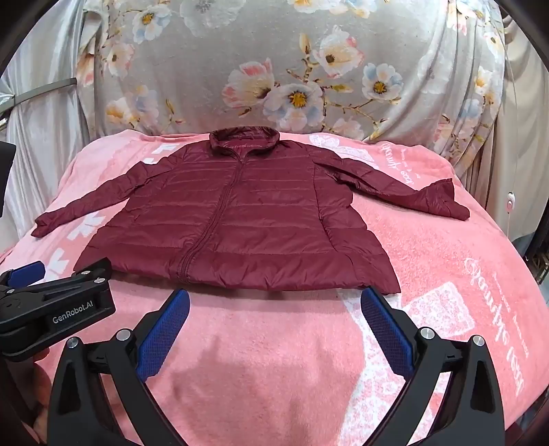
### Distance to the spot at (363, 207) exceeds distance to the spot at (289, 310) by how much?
17.8 centimeters

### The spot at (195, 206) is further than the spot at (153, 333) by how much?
30.8 centimeters

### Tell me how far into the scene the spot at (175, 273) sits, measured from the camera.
21.9 centimeters

